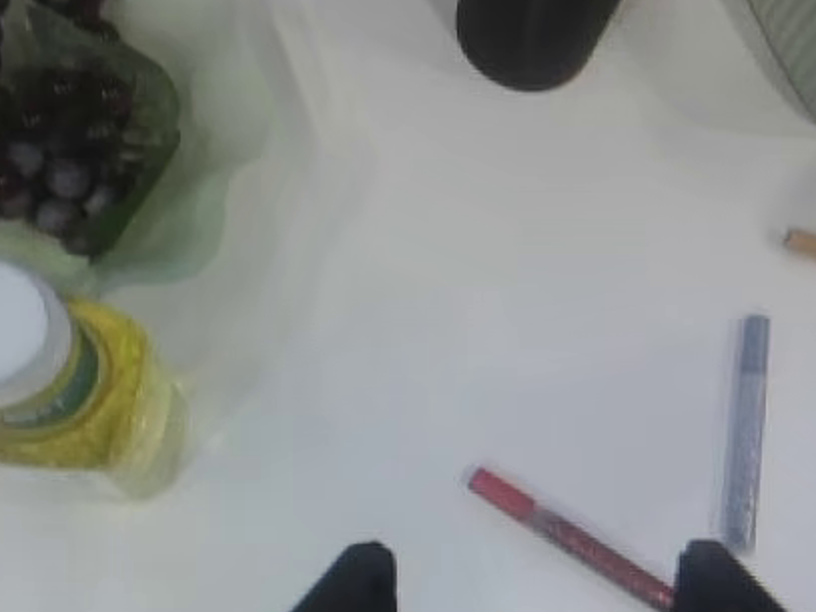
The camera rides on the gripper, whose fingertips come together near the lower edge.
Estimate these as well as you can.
Distance, please: fingertips to the bottle at (47, 382).
1) 21 centimetres
2) 39 centimetres
3) 71 centimetres
1
my fingertips and the dark pen holder at (528, 21): how far apart?
1) 80 centimetres
2) 42 centimetres
2
